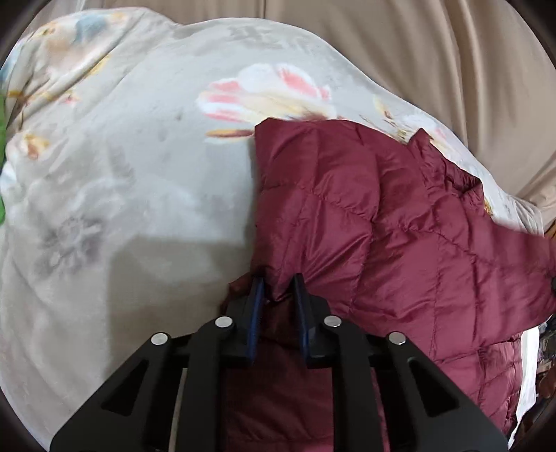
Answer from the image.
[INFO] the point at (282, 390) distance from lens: 81 mm
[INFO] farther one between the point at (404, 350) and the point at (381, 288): the point at (381, 288)
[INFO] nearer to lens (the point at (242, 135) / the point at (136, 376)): the point at (136, 376)
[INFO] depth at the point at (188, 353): 64 mm
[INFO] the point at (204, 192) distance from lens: 150 mm
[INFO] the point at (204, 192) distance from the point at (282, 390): 138 mm
